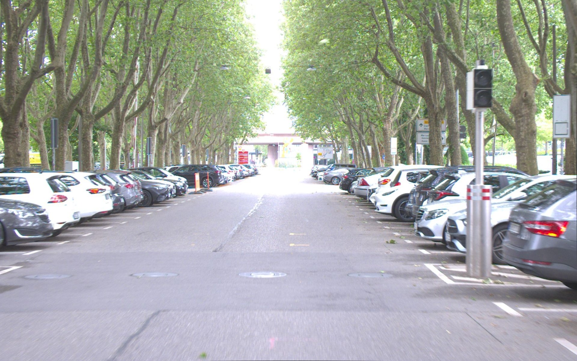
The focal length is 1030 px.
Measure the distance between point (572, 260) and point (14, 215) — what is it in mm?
10940

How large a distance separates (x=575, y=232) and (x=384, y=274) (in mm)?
3741

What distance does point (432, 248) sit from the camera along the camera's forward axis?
64.6ft

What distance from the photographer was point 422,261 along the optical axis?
16.6m

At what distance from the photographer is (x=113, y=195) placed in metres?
27.1

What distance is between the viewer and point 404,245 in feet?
66.2

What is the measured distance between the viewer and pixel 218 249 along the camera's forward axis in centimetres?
1907

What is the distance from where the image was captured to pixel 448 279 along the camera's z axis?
1419cm

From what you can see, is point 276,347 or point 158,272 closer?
point 276,347

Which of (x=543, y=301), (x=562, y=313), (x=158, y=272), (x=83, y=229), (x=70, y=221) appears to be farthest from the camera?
(x=83, y=229)

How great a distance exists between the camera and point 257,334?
363 inches

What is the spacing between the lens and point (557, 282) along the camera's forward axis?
11.6 m

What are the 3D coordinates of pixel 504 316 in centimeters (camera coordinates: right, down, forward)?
(224, 142, 1057)

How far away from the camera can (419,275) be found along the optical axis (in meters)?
14.7

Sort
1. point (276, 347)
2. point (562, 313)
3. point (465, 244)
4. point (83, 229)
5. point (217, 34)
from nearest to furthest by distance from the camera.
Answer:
point (276, 347)
point (562, 313)
point (465, 244)
point (83, 229)
point (217, 34)

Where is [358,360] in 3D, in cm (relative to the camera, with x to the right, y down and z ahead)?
(57, 144, 812)

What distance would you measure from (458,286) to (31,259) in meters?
7.54

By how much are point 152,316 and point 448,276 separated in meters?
5.55

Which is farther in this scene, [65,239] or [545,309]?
[65,239]

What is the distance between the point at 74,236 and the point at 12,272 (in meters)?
7.47

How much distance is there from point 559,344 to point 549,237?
2.85m

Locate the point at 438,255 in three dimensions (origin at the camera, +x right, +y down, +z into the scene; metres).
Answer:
(2.67, 1.36, 18.01)

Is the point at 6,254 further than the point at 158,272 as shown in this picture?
Yes
